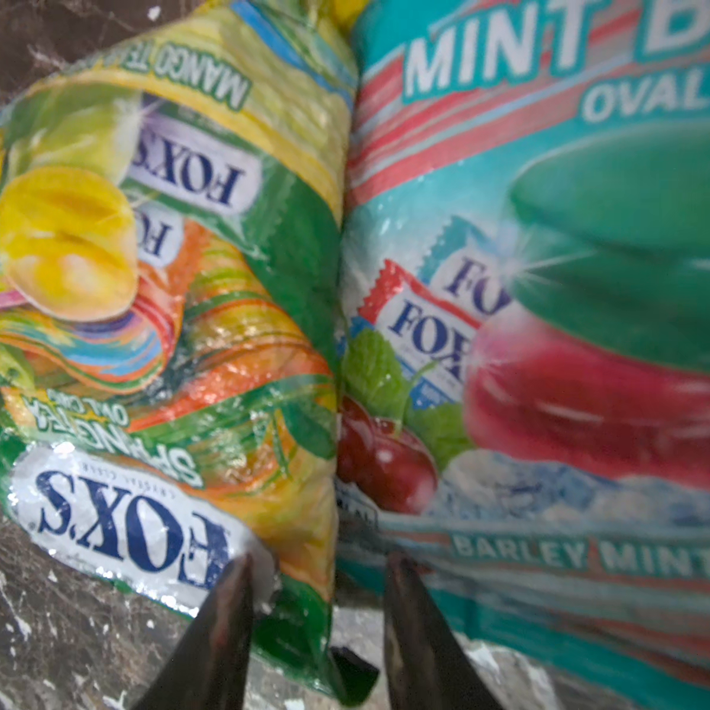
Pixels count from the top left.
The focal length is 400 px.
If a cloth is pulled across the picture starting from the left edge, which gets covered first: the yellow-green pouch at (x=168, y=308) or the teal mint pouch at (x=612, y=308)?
the yellow-green pouch
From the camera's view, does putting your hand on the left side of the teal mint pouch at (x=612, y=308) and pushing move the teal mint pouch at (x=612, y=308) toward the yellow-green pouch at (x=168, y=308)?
no
